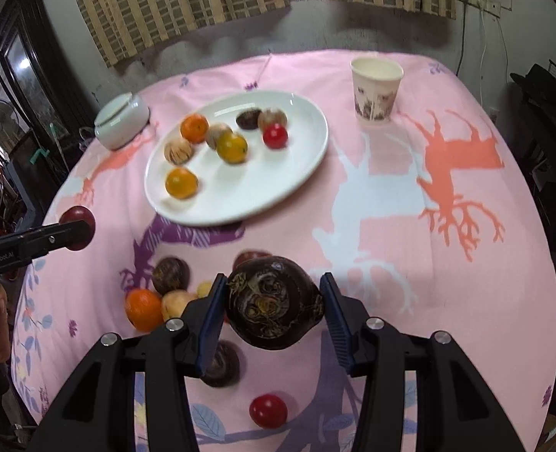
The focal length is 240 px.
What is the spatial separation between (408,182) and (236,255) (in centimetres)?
20.4

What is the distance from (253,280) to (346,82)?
39.7cm

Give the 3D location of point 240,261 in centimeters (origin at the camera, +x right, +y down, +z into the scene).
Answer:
(-3.2, 3.0, 19.9)

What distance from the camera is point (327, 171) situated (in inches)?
10.64

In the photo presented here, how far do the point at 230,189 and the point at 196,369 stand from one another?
0.239 meters

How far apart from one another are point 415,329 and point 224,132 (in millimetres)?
309

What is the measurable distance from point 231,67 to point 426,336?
62.5 centimetres

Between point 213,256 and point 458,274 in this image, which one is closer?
point 458,274

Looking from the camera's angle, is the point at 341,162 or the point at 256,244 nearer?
the point at 256,244

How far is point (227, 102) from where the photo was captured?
1.169 ft

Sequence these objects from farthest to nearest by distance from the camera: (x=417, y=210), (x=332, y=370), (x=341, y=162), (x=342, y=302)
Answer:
(x=341, y=162) > (x=417, y=210) > (x=332, y=370) > (x=342, y=302)

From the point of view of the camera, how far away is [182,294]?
19.6cm

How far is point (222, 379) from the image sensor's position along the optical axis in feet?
0.538

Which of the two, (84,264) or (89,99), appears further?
(89,99)

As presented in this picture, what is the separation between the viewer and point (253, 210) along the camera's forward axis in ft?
0.727

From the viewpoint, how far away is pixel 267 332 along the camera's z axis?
0.097m

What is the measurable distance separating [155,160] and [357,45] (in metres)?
0.924

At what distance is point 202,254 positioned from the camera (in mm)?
246

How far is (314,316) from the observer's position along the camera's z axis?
4.04 inches

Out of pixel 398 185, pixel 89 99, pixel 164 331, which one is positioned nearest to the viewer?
pixel 164 331

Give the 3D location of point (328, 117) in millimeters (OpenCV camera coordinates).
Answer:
(75, -159, 318)

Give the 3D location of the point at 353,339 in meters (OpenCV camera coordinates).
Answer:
(0.026, 0.039, 0.071)

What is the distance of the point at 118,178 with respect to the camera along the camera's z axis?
35.8 cm
